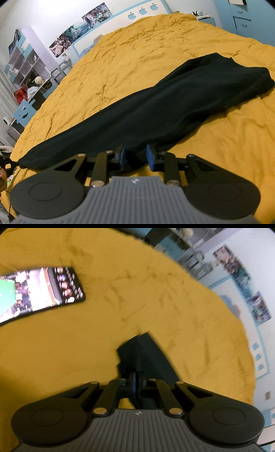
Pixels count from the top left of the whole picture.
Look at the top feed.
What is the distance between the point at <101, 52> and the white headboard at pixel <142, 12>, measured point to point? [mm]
910 mm
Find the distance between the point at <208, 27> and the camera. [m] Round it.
0.57 m
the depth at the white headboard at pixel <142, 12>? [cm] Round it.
139 cm
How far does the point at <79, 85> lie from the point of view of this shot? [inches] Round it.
32 in
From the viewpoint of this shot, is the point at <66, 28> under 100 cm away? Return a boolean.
false
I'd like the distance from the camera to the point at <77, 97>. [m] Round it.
0.62 m
